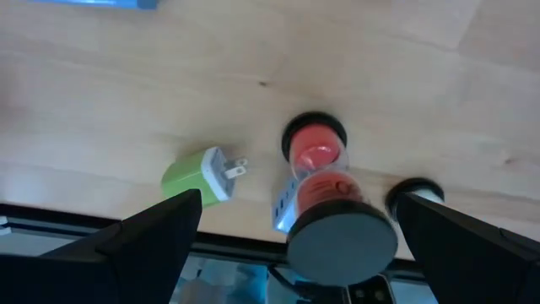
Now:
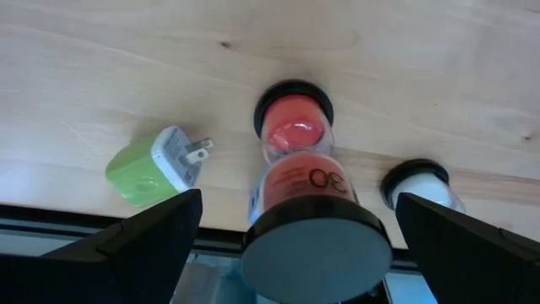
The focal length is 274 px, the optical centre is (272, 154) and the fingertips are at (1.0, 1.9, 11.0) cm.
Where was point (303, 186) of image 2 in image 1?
[331, 193]
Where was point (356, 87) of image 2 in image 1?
[365, 117]
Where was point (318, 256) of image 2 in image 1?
[341, 245]
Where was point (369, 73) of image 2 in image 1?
[376, 107]
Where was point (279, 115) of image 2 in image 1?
[304, 140]
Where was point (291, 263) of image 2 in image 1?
[321, 250]
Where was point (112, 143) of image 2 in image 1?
[164, 161]
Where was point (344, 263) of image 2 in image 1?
[361, 252]
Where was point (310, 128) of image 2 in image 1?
[330, 151]
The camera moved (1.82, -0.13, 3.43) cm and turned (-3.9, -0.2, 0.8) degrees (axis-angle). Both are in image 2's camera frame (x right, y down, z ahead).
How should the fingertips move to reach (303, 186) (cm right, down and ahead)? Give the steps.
Same point in image 1: (331, 193)
Lens distortion: small
Without the rotation = (331, 193) rotated by (3.9, 0.2, -0.8) degrees = (332, 173)
Shift in x = 332 - 303 = 29 px
Pixels from centre = 332 - 272 = 60 px
Depth = (focal length * move right - pixels from centre * move ahead) / shift = (274 * 1.82 - 60 * 3.43) / 29 = (498.68 - 205.8) / 29 = 292.88 / 29 = 10.1 cm
Right of the camera = (x - centre x) * depth / focal length = (303 - 272) * 10.1 / 274 = 1.1 cm
Down from the camera = (y - centre y) * depth / focal length = (186 - 154) * 10.1 / 274 = 1.2 cm
From the fingertips = (right, down, depth) - fingertips = (1.1, 1.2, 10.1) - (1.0, 1.9, 11.0) = (0.1, -0.7, -0.9) cm
Is that point where the fingertips would close? yes
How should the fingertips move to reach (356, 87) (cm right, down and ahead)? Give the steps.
Same point in image 1: (365, 117)
Lens distortion: small
Without the rotation = (365, 117) rotated by (3.9, 0.2, -0.8) degrees = (367, 96)
Shift in x = 367 - 356 = 11 px
Pixels from centre = 367 - 272 = 95 px
Depth = (focal length * move right - pixels from centre * move ahead) / shift = (274 * 1.82 - 95 * 3.43) / 11 = (498.68 - 325.85) / 11 = 172.83 / 11 = 15.7 cm
Right of the camera = (x - centre x) * depth / focal length = (356 - 272) * 15.7 / 274 = 4.8 cm
Down from the camera = (y - centre y) * depth / focal length = (87 - 154) * 15.7 / 274 = -3.8 cm
From the fingertips = (right, down, depth) - fingertips = (4.8, -3.8, 15.7) - (1.0, 1.9, 11.0) = (3.8, -5.7, 4.7) cm
Is that point where the fingertips would close? no
